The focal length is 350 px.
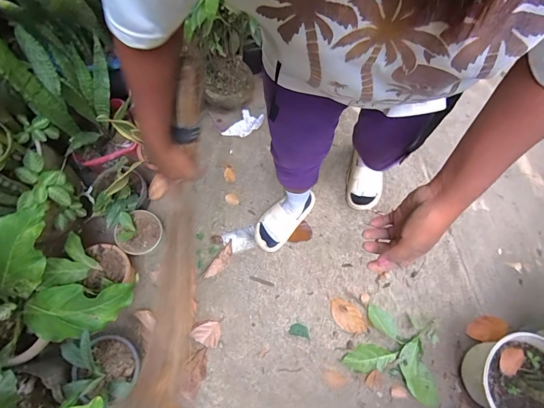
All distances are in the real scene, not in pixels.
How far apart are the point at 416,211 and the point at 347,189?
753mm

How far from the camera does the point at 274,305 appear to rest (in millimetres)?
1036

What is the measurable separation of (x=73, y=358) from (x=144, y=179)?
50.9cm

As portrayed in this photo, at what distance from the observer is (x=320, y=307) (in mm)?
1037

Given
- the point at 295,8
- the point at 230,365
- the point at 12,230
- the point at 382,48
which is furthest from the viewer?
the point at 230,365

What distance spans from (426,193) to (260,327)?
748mm

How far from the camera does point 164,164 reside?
1.622 ft

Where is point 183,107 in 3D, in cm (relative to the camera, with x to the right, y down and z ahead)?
(-12.4, -13.5, 49.1)

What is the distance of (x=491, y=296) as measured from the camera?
1.071 metres

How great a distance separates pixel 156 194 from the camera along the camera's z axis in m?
1.103

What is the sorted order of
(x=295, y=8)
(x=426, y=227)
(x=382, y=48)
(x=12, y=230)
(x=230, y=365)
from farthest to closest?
(x=230, y=365)
(x=12, y=230)
(x=426, y=227)
(x=382, y=48)
(x=295, y=8)

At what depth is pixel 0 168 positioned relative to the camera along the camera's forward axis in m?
0.646

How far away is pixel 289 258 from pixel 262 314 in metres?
0.186

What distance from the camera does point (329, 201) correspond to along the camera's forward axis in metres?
1.136

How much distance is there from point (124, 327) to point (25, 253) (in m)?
0.380

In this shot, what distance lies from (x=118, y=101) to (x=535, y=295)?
143.5 cm

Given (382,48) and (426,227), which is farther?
(426,227)

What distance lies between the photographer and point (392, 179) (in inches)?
45.82

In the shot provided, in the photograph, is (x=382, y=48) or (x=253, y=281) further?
(x=253, y=281)

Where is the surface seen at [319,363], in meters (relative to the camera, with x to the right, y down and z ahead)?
(0.135, 0.453, 0.992)

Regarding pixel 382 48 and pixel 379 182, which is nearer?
pixel 382 48

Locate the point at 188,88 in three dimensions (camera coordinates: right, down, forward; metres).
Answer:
(-0.112, -0.155, 0.468)

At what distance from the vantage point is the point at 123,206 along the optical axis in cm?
98.2
